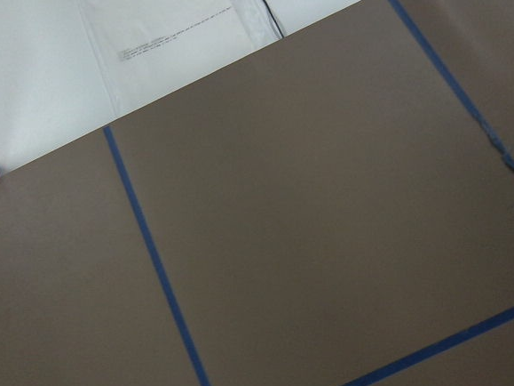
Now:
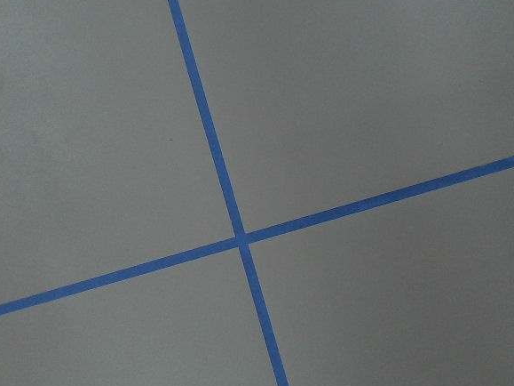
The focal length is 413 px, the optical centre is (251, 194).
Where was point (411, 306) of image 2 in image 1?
out of view
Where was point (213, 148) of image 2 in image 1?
[192, 356]
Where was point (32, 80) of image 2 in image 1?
[35, 311]
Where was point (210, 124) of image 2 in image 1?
[188, 334]
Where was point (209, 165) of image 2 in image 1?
[191, 373]
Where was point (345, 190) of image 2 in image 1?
[316, 383]
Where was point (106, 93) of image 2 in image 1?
[97, 316]
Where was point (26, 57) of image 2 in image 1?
[29, 292]
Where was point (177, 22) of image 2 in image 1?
[152, 246]
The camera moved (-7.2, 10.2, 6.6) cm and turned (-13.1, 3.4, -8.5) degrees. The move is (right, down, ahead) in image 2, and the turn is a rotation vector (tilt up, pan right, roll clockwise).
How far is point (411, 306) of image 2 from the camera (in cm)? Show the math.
Match in image 1: out of view, so can't triangulate
Estimated depth ≈ 38.7 cm
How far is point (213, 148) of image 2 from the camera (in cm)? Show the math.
Match in image 1: (192, 356)
Lens distortion: small
Corrected for the turn = (192, 356) rotated by (13.1, -3.4, 8.5) degrees = (155, 244)
Disparity in y = 244 − 148 = 96 px
Pixels from centre = 244 − 194 = 50 px
Depth = (focal length × move down − pixels from centre × move ahead) ÷ disparity = (413 × 10.2 − 50 × 6.6) ÷ 96 = (4212.6 − 330) ÷ 96 = 3882.6 ÷ 96 = 40.4 cm
